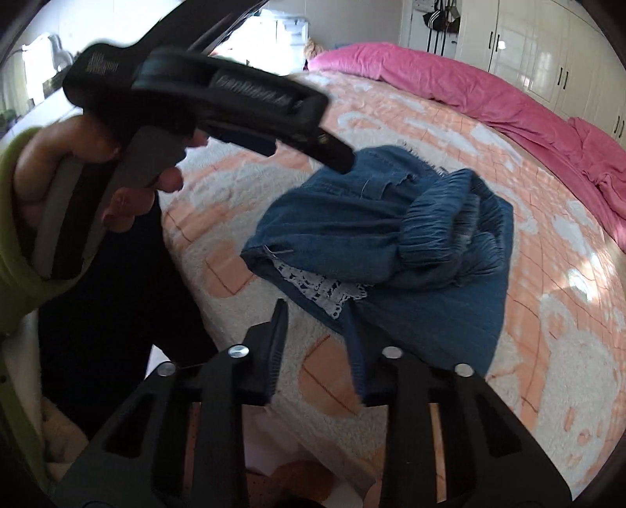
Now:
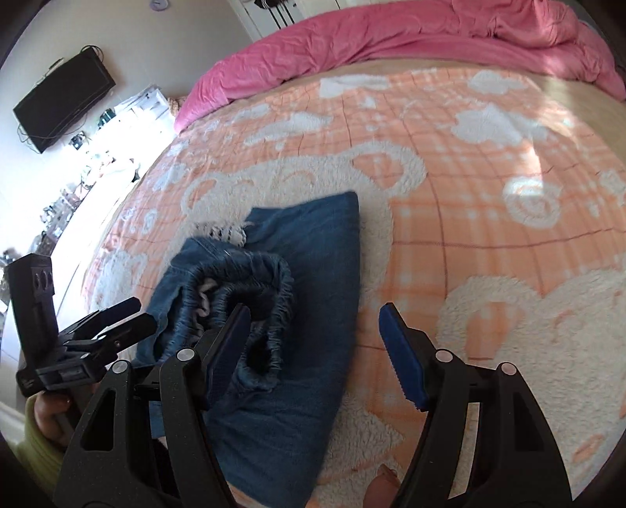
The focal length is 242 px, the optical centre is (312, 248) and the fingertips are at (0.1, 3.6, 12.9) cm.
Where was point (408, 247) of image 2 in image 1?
[527, 259]
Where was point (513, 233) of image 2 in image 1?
[570, 291]
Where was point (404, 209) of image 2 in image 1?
[526, 239]
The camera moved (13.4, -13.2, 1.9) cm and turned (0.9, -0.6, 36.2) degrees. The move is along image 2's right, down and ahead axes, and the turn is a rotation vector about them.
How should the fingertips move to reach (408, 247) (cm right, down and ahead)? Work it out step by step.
In image 1: (527, 259)
Lens distortion: too large to triangulate
Depth ~ 17.2 cm
Right of the camera ~ 7.2 cm
Down from the camera ~ -0.1 cm
Offset = (right, down, depth) - fingertips = (7.2, -0.1, 17.2) - (0.1, 3.6, 12.9) = (7.1, -3.7, 4.3) cm
Would closing now pinch that exact spot? no
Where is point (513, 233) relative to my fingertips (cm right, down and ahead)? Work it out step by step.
In image 1: (570, 291)
Lens distortion: too large to triangulate
Depth ~ 13.9 cm
Right of the camera ~ 15.5 cm
Down from the camera ~ -1.2 cm
Offset = (right, down, depth) - fingertips = (15.5, -1.2, 13.9) - (0.1, 3.6, 12.9) = (15.4, -4.8, 1.0) cm
Would closing now pinch that exact spot? no
